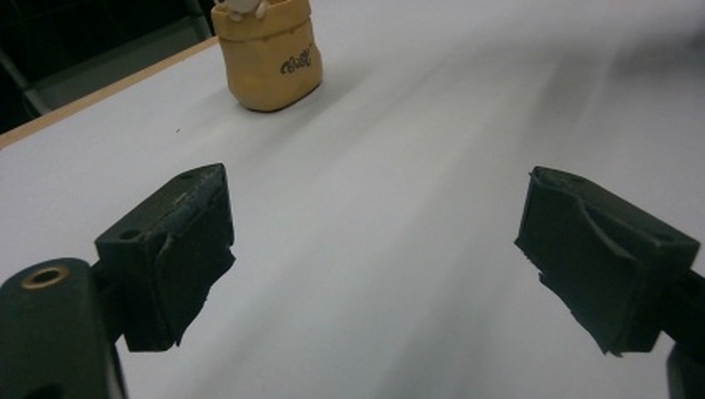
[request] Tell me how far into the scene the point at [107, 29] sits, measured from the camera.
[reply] ~1.464m
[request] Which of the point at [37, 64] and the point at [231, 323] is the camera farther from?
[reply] the point at [37, 64]
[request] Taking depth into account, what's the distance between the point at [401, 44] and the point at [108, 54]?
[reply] ~1.605m
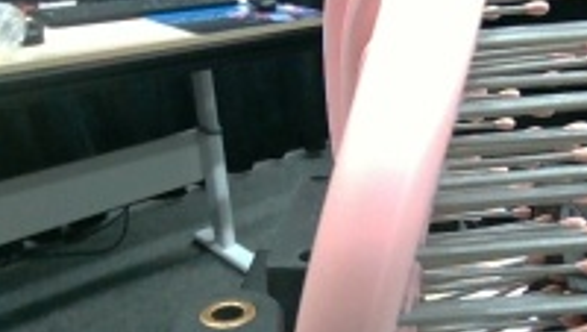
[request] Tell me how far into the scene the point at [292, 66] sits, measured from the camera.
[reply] ~2.448m
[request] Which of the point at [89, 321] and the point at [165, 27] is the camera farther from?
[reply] the point at [89, 321]
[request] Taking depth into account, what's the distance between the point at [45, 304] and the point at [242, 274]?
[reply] ~0.516m
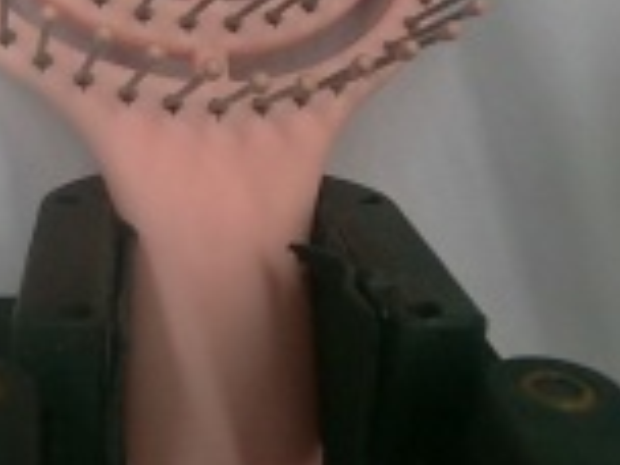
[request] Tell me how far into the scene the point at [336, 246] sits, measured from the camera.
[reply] ~0.083m
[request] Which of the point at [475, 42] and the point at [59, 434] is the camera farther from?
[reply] the point at [475, 42]
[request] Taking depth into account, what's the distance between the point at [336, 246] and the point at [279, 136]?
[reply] ~0.012m
